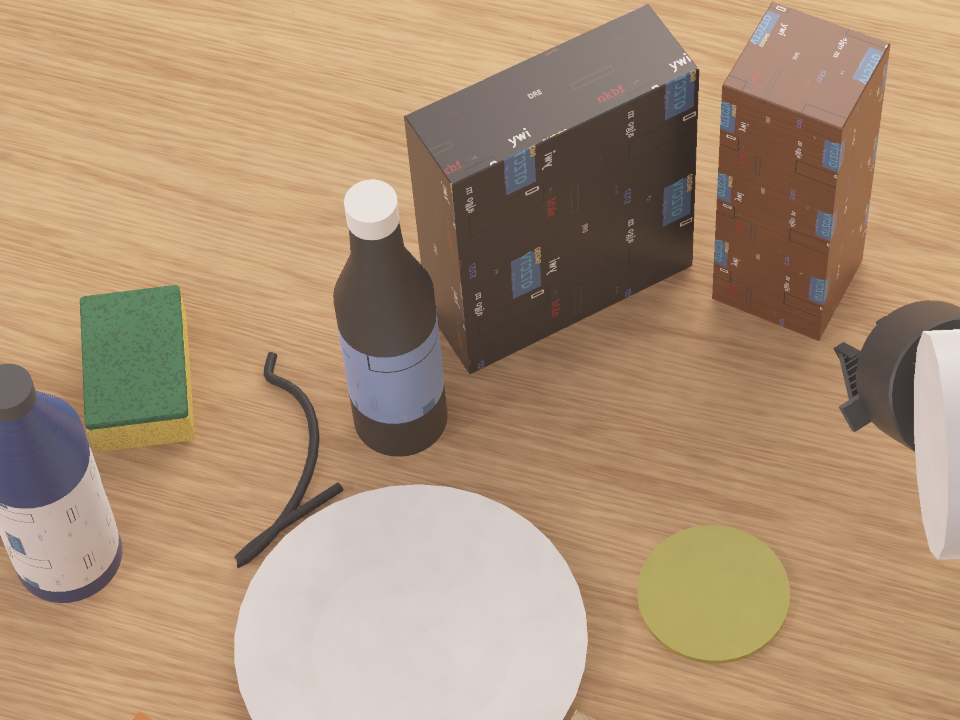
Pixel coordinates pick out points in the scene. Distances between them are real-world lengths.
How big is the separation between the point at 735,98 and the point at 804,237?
11.9cm

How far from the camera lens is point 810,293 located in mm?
1643

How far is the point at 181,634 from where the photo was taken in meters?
1.59

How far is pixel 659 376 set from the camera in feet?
5.49

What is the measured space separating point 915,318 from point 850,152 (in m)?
0.22

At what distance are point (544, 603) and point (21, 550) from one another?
314mm

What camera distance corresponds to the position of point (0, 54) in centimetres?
184.5

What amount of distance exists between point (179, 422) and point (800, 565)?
1.299 feet

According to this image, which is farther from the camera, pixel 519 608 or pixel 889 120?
pixel 889 120

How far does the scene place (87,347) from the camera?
1.67m

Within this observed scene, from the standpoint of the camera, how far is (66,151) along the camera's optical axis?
1.79m

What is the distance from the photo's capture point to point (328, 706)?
155.3cm

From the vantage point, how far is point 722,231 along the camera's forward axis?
163.6 cm

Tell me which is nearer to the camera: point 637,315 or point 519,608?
point 519,608

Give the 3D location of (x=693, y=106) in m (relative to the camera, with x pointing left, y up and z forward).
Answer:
(-0.128, 0.152, 1.574)

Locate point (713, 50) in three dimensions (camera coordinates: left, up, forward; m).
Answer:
(-0.162, 0.215, 1.816)

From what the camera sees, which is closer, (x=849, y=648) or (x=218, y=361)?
(x=849, y=648)
